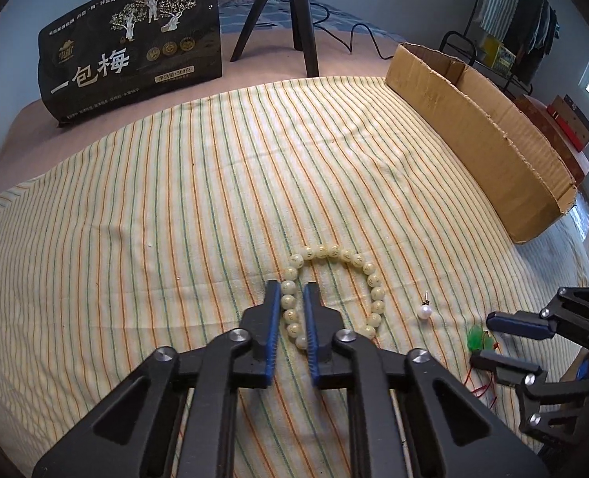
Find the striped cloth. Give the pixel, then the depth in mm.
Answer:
(172,200), 140 mm

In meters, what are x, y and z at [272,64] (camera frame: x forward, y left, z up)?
(0.253, 0.028, 0.225)

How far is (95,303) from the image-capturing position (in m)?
0.103

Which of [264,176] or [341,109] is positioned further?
[341,109]

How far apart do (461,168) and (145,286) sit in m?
0.270

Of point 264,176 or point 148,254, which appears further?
point 264,176

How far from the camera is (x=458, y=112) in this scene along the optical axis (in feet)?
0.537

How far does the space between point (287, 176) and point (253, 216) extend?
38 millimetres

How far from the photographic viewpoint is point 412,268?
0.134 metres

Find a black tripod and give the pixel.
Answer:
[301, 24]

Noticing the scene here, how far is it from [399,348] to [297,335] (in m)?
0.056

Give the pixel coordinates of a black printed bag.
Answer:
(133,55)

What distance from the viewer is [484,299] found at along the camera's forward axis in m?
0.129

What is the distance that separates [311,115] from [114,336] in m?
0.220

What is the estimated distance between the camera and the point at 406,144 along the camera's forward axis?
188 mm

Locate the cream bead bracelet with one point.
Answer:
[329, 255]

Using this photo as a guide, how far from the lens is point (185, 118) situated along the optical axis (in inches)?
7.06

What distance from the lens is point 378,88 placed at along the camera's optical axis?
24.0 centimetres

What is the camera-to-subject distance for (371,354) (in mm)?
70

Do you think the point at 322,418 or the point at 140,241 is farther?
the point at 140,241

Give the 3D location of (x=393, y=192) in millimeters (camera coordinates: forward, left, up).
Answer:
(161, -71, 33)
